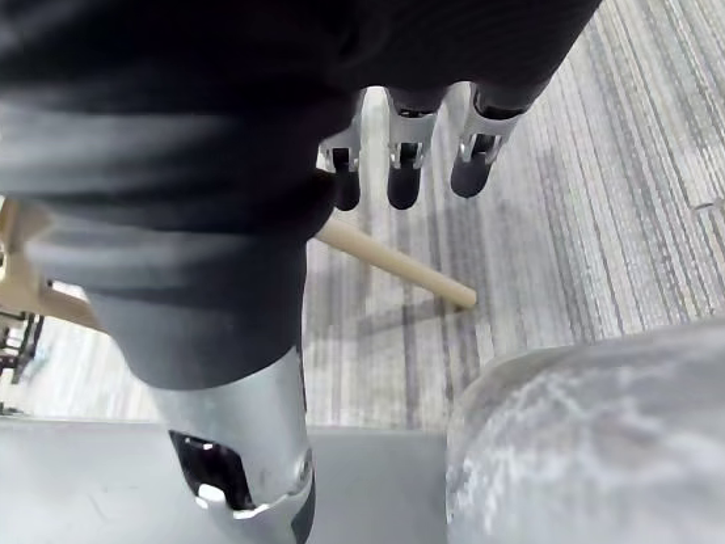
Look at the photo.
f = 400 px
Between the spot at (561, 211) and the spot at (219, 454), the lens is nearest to the spot at (219, 454).
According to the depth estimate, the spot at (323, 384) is 621 mm from the camera.
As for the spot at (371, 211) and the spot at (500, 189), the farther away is the spot at (371, 211).
